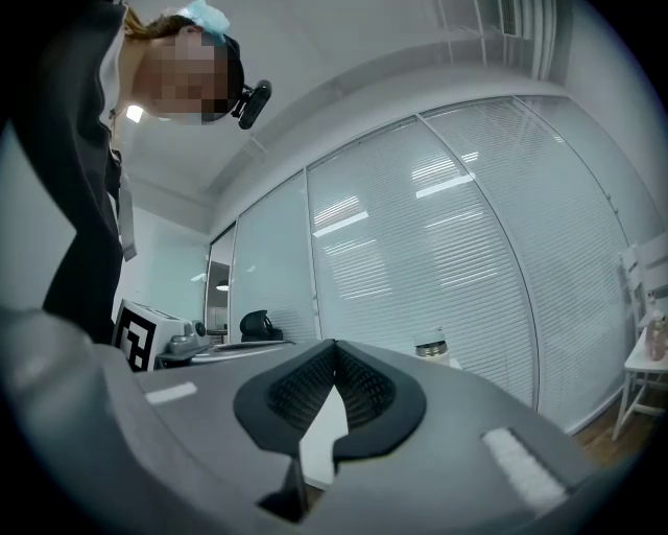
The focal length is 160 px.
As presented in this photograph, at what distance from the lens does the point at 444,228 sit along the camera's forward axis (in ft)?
2.38

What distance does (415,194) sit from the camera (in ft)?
2.76

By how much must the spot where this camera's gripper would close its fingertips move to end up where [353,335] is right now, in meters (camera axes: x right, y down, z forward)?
(0.101, 0.354, 0.706)

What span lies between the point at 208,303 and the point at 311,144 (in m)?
2.53

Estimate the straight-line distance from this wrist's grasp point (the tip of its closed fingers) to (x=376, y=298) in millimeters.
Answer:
753

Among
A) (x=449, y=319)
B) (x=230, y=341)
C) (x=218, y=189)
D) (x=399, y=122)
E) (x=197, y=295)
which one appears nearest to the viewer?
(x=449, y=319)

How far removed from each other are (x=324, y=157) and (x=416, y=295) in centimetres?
139.9

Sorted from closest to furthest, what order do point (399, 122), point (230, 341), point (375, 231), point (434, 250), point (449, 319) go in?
point (449, 319)
point (434, 250)
point (375, 231)
point (399, 122)
point (230, 341)

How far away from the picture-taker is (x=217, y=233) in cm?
206.8

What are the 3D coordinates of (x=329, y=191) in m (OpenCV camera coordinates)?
(-0.054, -0.555, 1.171)

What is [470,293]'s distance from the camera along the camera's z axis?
59.8 centimetres

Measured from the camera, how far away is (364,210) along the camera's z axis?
0.98 m

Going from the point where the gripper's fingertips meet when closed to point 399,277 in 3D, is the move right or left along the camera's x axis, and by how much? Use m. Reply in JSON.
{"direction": "right", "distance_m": 0.338}

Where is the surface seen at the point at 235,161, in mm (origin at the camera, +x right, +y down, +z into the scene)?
(-1744, -1742, 2155)

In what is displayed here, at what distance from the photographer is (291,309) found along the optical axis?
1044 mm

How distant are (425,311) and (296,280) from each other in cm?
82.4

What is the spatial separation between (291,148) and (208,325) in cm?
266.3

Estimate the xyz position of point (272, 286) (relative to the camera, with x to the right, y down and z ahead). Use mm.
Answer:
(-503, 197, 1187)

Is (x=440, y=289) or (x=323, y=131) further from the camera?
(x=323, y=131)

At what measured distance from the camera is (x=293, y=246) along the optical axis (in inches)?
46.70

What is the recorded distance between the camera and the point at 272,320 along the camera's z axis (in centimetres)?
110.6

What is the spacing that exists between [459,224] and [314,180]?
1165 mm

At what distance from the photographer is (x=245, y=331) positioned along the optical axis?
989 millimetres

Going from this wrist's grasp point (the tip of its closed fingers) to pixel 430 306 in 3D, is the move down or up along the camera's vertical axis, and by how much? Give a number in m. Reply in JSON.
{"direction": "down", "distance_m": 0.163}

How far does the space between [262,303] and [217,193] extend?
2813 millimetres

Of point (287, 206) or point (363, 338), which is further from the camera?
point (287, 206)

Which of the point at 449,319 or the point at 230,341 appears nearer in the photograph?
the point at 449,319
